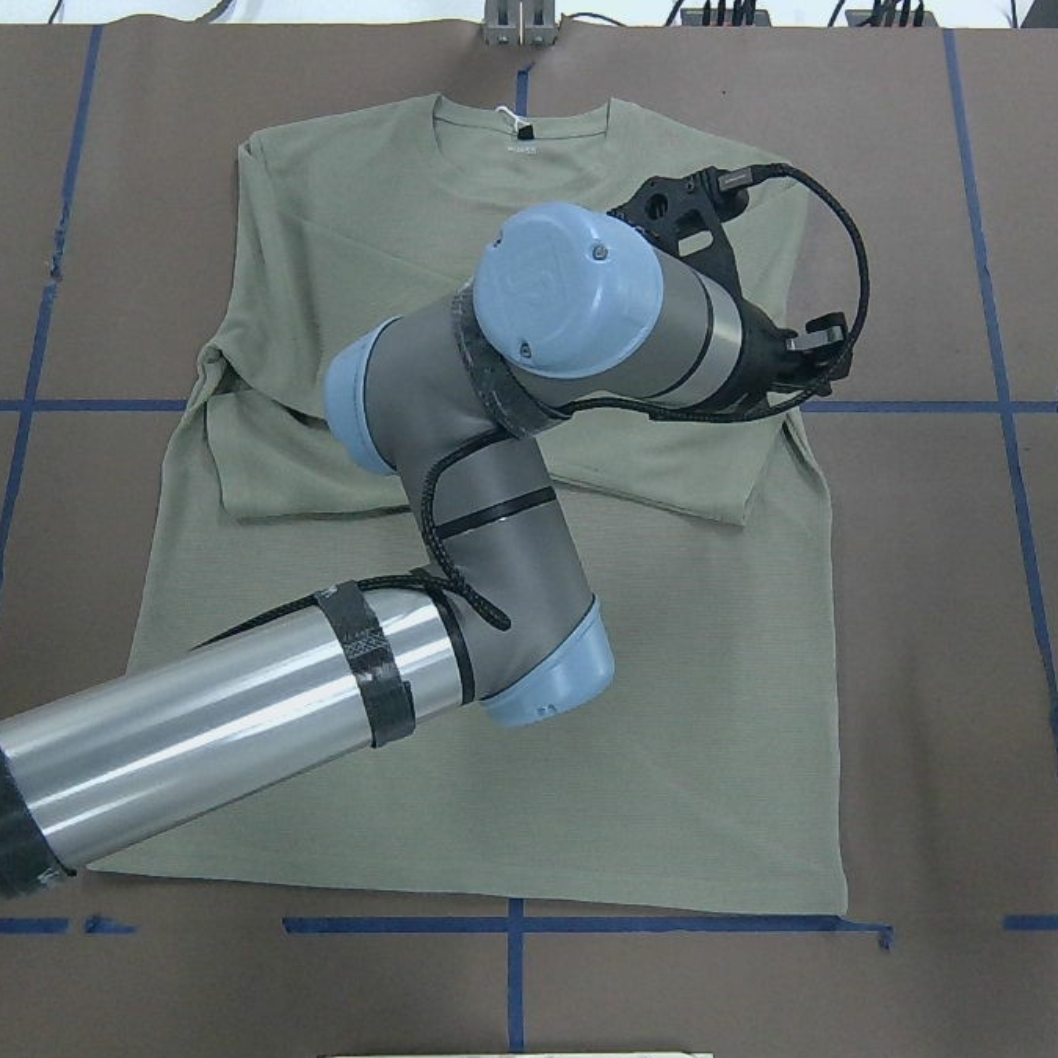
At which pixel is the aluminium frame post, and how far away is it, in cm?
(519, 10), 99.1 cm
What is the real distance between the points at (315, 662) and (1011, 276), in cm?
72.2
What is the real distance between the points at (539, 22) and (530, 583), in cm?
67.5
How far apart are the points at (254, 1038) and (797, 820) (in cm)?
39.9
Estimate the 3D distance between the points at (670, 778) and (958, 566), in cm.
28.5
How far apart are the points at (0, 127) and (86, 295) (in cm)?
20.0
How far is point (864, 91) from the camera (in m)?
1.02
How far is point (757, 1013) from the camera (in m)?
0.74
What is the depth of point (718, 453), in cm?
88.2
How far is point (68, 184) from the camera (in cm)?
97.3
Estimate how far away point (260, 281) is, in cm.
92.5
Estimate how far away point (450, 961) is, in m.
0.75
